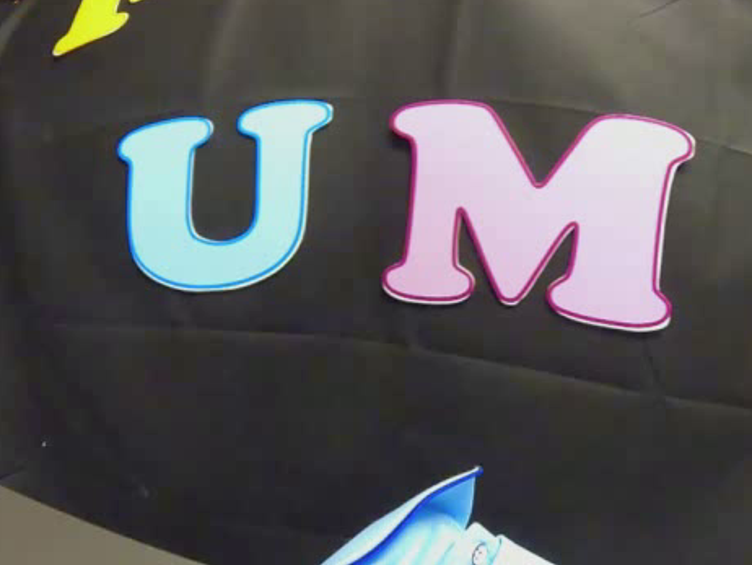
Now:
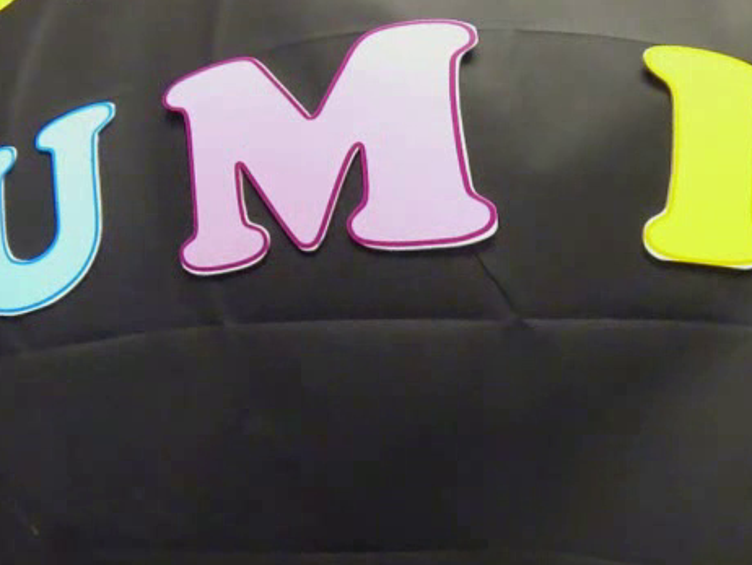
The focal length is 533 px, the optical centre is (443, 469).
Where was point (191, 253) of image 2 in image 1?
[395, 278]
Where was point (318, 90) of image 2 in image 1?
[546, 162]
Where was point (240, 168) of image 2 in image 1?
[460, 213]
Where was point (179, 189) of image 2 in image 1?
[392, 213]
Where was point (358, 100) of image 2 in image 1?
[582, 183]
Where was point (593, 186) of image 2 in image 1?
[746, 299]
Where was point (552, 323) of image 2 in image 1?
[685, 401]
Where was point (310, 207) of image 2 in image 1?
[518, 267]
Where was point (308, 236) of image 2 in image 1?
[510, 292]
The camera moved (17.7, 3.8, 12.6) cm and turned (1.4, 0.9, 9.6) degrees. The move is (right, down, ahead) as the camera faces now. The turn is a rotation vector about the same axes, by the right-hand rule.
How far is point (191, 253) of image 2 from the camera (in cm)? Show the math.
Match in image 1: (395, 278)
Lens distortion: too large to triangulate
Estimated depth ≈ 51.4 cm
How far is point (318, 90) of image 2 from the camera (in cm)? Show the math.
Match in image 1: (546, 162)
Lens distortion: too large to triangulate
Estimated depth ≈ 40.8 cm
